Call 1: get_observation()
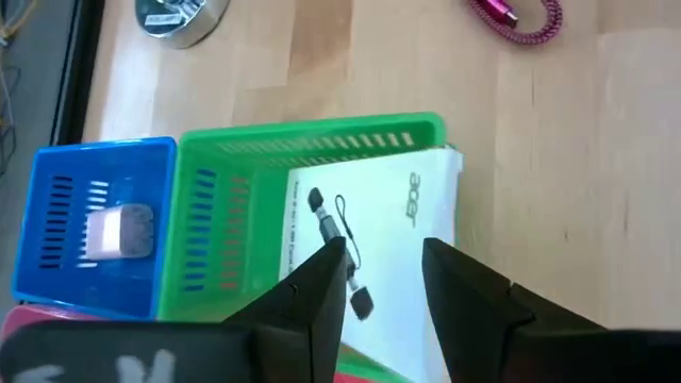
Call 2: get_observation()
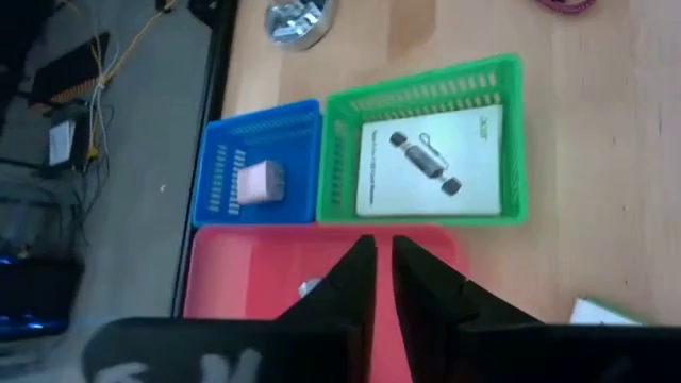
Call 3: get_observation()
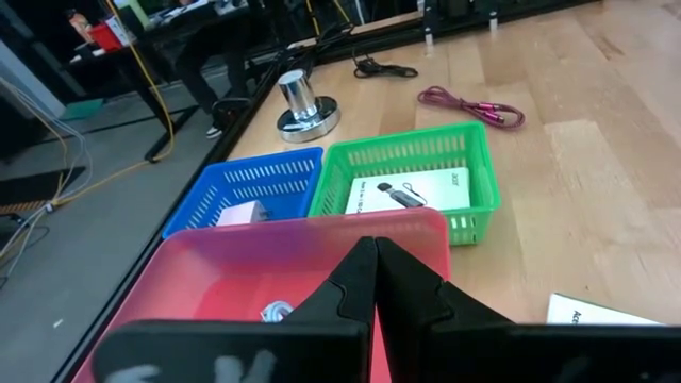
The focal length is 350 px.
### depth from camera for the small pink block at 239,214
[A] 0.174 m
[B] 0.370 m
[B] 0.370 m

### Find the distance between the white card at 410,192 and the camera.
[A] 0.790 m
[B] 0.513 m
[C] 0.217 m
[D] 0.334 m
[D] 0.334 m

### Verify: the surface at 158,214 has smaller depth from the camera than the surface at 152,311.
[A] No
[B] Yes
[A] No

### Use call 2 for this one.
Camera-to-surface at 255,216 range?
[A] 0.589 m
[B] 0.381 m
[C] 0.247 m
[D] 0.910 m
[B] 0.381 m

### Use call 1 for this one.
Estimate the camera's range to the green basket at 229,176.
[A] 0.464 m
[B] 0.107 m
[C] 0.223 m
[C] 0.223 m

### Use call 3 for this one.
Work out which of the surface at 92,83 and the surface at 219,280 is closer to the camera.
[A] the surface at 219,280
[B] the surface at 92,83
[A] the surface at 219,280

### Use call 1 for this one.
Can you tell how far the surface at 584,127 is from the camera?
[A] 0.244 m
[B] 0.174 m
[B] 0.174 m

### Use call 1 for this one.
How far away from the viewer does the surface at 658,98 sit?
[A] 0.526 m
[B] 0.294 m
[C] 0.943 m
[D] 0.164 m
[D] 0.164 m

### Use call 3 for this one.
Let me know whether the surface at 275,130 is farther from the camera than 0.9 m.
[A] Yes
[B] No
[B] No

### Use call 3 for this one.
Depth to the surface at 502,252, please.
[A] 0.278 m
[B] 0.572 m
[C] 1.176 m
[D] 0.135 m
[A] 0.278 m

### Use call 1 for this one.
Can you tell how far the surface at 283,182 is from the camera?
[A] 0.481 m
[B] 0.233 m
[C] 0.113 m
[B] 0.233 m

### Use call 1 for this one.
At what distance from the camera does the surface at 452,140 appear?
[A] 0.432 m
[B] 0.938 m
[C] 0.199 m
[C] 0.199 m

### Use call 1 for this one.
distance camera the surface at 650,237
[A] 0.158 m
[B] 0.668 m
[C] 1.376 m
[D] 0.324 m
[A] 0.158 m

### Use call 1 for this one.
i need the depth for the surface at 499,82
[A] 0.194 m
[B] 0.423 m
[A] 0.194 m

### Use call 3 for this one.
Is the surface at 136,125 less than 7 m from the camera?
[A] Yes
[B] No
[A] Yes

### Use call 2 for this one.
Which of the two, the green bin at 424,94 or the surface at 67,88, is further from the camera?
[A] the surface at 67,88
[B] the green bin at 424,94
[A] the surface at 67,88

